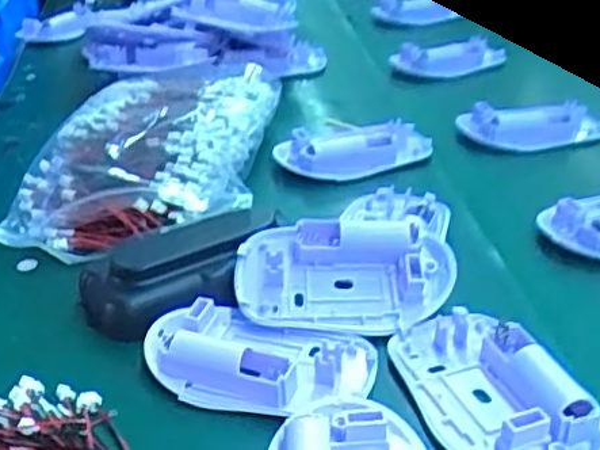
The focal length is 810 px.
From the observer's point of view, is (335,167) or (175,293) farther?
(335,167)

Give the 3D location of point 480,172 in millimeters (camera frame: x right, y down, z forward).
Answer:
(109, -32, 493)

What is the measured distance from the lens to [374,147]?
470mm

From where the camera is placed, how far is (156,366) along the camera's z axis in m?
0.331

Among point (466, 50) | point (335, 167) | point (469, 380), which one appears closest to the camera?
point (469, 380)

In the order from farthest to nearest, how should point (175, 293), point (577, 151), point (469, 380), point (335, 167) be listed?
1. point (577, 151)
2. point (335, 167)
3. point (175, 293)
4. point (469, 380)

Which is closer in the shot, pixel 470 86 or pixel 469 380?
pixel 469 380

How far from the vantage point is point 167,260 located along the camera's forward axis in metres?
0.368

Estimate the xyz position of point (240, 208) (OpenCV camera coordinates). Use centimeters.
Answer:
(-2.9, -0.8, 38.9)

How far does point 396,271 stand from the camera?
363 millimetres

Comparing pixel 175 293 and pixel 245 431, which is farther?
pixel 175 293

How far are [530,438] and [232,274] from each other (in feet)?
0.483

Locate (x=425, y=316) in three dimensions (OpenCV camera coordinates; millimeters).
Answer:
(54, 39, 351)

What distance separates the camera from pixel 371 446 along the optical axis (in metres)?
0.289

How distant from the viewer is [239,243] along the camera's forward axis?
37.2 cm

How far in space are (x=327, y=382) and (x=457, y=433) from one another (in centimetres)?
5.5

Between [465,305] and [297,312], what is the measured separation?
0.240ft

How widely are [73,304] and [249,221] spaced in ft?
0.308

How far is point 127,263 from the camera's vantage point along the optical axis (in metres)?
0.364

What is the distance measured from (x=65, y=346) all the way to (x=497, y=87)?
43.0cm

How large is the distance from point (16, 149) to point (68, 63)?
14.2 cm

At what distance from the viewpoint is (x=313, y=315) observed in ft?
1.162

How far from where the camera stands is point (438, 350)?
13.30 inches
